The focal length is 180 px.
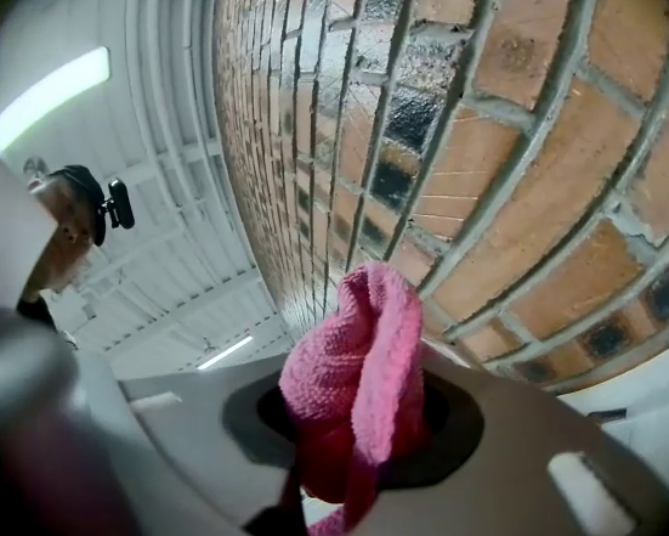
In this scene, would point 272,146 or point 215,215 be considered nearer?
point 272,146

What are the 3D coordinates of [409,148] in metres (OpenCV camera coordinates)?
(0.063, -0.103, 0.132)

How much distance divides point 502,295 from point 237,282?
9.544 ft

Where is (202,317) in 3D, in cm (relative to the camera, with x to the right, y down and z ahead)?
(-225.6, 85.1, 278.9)

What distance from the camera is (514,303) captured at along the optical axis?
0.113 metres

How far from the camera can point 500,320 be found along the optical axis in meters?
0.129

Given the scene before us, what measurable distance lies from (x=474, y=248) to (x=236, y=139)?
0.856 meters

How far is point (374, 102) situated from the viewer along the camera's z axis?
131mm

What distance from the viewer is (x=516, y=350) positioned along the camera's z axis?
0.122m

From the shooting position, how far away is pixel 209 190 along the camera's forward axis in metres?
1.552

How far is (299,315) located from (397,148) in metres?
1.084

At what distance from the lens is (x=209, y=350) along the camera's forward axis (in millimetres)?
3374

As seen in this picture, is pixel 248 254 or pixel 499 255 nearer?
pixel 499 255

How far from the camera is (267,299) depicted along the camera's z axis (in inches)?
139.36

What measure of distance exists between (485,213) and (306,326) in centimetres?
110.8

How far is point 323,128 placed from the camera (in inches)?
8.07

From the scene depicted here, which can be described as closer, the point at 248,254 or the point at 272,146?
the point at 272,146

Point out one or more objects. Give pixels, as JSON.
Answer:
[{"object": "bunched pink terry cloth", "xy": [361, 365]}]
